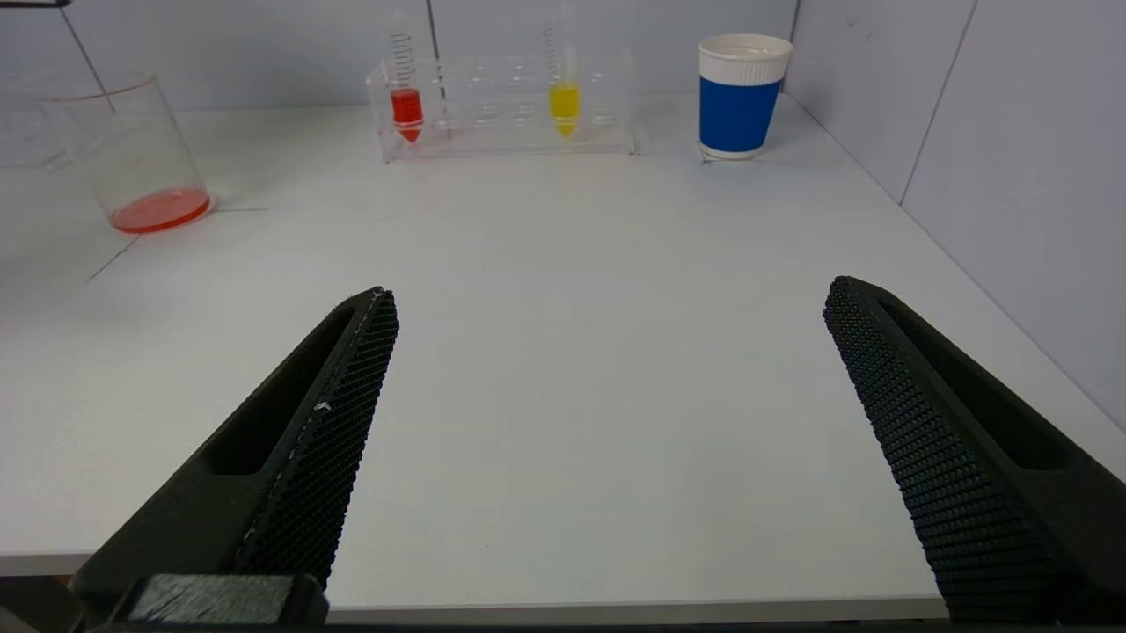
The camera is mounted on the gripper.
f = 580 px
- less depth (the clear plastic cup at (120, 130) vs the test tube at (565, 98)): the clear plastic cup
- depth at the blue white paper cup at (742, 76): 46 centimeters
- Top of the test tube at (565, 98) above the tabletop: 8 centimeters
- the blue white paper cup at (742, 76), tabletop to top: 9 centimeters
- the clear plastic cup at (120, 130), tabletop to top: 10 centimeters
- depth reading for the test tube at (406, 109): 52 centimeters
